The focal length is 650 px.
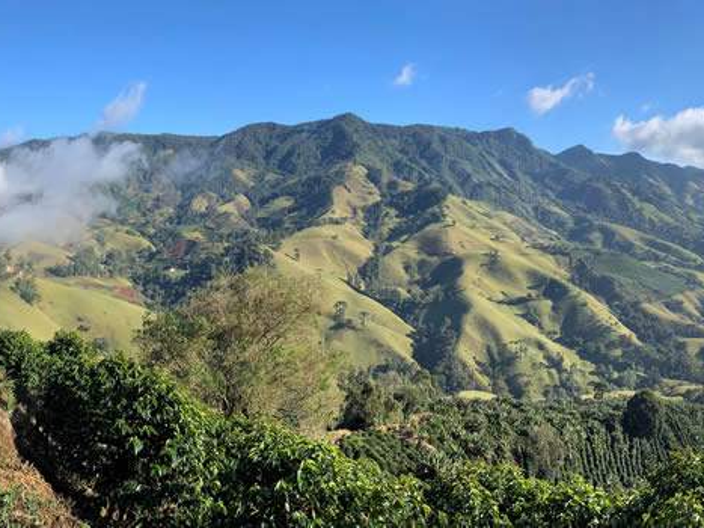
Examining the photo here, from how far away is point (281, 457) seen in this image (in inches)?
578

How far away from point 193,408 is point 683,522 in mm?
13750

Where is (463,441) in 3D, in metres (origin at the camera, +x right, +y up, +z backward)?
(13.51, -21.31, -77.18)

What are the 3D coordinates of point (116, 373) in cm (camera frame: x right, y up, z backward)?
(-757, -354, -2158)

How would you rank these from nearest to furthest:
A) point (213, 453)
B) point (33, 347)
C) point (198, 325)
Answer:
point (213, 453)
point (198, 325)
point (33, 347)

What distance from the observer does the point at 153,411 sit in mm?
19470

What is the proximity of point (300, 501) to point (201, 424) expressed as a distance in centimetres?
646

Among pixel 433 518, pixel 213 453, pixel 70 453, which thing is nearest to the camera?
pixel 433 518

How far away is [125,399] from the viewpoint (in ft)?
65.5

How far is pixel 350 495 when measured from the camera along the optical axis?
13441 millimetres

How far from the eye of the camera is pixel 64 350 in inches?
1874

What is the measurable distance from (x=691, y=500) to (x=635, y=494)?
3157 millimetres

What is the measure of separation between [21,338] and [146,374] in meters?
45.0

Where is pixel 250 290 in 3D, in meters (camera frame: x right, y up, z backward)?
(-5.87, -1.55, -38.60)

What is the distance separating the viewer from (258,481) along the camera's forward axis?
1497 centimetres

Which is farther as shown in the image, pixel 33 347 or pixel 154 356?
pixel 33 347

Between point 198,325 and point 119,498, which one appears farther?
point 198,325

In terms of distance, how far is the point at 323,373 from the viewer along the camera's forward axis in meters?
40.9

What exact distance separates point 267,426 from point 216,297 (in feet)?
73.1

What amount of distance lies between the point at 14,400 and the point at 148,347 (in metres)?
15.7

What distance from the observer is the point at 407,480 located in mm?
14681

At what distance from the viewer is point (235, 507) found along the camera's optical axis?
14566mm

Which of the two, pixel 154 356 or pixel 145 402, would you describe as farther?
pixel 154 356
